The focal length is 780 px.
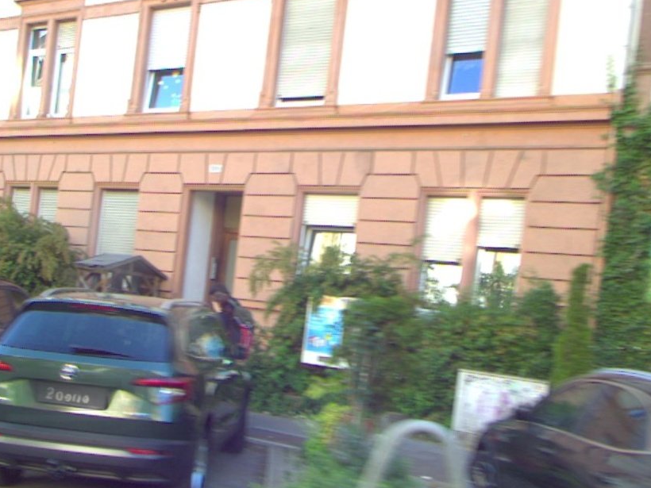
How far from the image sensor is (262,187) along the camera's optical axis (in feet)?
47.0

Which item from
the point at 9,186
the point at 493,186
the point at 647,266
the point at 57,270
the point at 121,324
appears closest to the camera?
the point at 121,324

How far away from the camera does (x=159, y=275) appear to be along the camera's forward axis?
14.9 meters

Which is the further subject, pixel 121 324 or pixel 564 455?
pixel 121 324

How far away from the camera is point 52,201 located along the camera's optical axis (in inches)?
676

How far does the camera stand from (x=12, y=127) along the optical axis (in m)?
17.6

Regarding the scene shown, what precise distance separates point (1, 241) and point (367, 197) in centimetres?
699

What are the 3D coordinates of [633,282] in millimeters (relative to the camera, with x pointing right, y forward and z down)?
(4295, 11266, 539)

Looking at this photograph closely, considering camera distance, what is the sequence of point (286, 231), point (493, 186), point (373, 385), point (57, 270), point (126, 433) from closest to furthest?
1. point (126, 433)
2. point (373, 385)
3. point (493, 186)
4. point (286, 231)
5. point (57, 270)

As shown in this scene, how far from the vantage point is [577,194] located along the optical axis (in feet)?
38.7

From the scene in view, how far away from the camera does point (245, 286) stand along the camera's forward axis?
14230 mm

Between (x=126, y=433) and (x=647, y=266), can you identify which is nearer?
(x=126, y=433)

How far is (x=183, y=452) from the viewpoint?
5507 millimetres

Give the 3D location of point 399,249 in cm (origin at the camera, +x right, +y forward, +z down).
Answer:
(120, 1293, 10)

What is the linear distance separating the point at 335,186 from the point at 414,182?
142cm

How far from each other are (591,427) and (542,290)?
581 cm

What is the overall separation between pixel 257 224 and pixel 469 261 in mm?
3973

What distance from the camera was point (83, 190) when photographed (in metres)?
16.4

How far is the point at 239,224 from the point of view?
52.9ft

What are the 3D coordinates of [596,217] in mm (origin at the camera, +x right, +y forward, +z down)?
(3863, 11606, -346)

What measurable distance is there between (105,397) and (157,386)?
1.22 ft

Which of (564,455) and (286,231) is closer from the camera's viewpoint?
(564,455)

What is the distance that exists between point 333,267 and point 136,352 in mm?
6778
